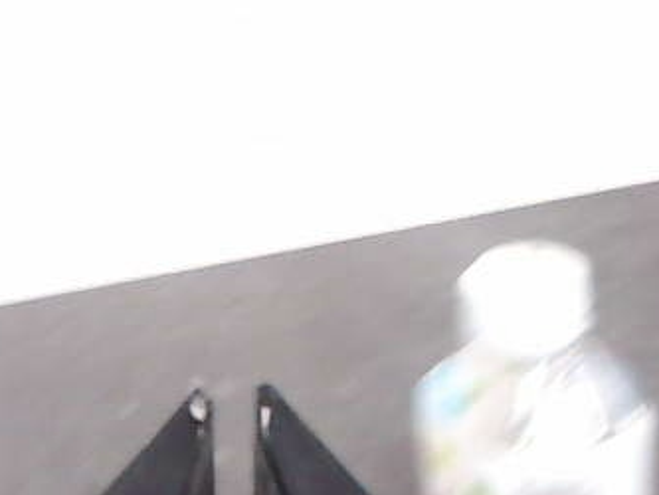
**From the camera, how far is point (276, 373)?
(a) 30.9cm (b) 62.7cm**
b

**Compute the depth of point (266, 169) in camera coordinates.
(a) 155.7cm (b) 76.1cm (c) 108.8cm**
b

**How far away does point (493, 379) sit from the point where this was shot?
(a) 16.9cm (b) 10.4cm (c) 44.3cm (d) 27.4cm**
d

**What depth would a depth sensor at the camera report for point (299, 155)?
(a) 76.5cm (b) 12.9cm (c) 23.3cm (d) 42.2cm**
a

